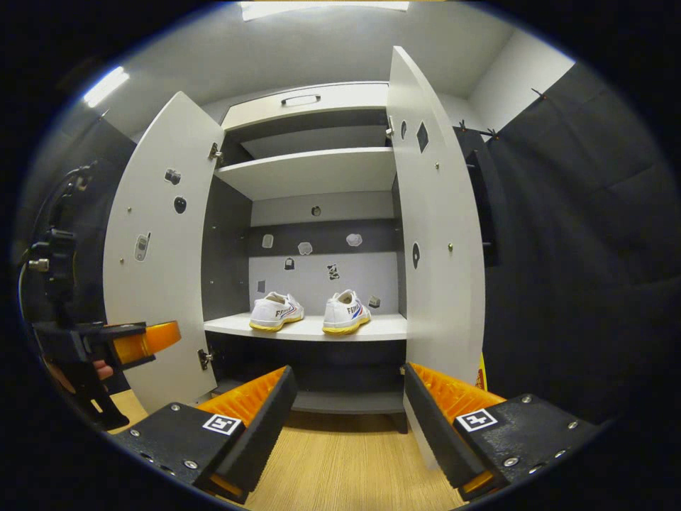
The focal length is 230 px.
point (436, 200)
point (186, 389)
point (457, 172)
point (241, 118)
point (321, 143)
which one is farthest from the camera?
point (321, 143)

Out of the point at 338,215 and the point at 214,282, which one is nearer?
the point at 214,282

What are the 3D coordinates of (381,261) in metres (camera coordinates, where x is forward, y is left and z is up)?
(0.719, -0.131, -0.022)

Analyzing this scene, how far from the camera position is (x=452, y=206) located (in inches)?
7.59

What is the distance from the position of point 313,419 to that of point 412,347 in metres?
0.407

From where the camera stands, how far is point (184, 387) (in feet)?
1.049

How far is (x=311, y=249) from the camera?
74.7 centimetres

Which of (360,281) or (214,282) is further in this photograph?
(360,281)

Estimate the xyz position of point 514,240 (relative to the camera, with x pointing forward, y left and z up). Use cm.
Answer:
(75.9, -74.4, 7.7)

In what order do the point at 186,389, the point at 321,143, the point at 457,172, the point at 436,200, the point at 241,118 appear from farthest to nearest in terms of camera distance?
1. the point at 321,143
2. the point at 241,118
3. the point at 186,389
4. the point at 436,200
5. the point at 457,172

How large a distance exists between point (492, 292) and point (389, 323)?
523 mm

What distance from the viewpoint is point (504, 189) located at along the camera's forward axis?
2.667 feet

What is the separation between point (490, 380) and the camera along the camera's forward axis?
0.665 m

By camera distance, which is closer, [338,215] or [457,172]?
[457,172]

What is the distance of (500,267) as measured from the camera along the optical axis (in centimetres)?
74.6

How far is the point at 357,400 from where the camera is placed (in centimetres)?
41.6

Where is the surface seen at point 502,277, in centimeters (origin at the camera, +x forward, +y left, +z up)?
(73.9, -65.2, -9.8)

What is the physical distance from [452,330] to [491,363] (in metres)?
0.831

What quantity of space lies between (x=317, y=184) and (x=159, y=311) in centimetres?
58.3

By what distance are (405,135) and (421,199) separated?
15.2 cm

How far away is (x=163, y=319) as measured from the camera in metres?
0.327

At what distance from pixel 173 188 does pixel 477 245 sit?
52.8cm

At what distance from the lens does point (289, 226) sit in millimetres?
766
